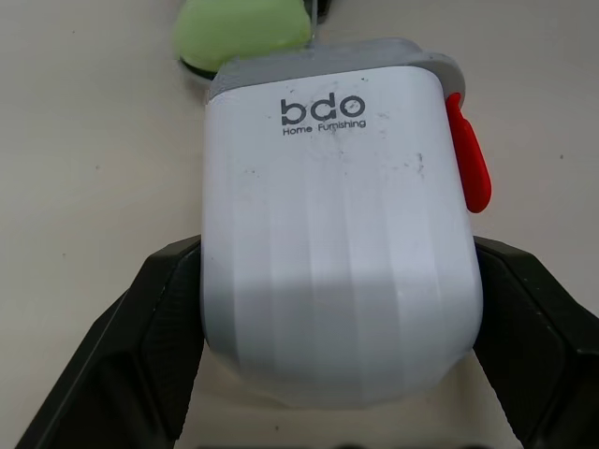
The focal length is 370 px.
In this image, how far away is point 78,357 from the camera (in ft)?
0.19

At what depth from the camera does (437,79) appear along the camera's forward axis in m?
0.09

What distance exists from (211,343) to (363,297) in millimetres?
34

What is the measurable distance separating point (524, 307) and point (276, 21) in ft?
0.36

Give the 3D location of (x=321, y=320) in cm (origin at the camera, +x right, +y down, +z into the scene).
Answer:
(0.4, 1.8, 7.0)

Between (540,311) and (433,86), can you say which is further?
(433,86)

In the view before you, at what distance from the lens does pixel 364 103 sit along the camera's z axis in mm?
85

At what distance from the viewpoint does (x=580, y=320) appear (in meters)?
0.06

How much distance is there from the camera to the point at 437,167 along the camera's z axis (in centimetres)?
8.0

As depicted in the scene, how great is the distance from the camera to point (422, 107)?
3.35 inches

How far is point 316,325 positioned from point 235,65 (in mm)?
70

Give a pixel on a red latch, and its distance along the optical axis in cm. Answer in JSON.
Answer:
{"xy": [467, 154], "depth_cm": 9.8}

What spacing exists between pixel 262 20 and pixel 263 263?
88 millimetres

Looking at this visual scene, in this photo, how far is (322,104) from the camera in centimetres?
8.7

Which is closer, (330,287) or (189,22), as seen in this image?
(330,287)

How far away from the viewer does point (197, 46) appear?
0.404ft

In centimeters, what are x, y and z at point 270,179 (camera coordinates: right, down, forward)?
(-0.7, -1.0, 8.1)

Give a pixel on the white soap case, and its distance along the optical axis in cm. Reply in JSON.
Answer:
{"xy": [337, 244], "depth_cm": 7.4}
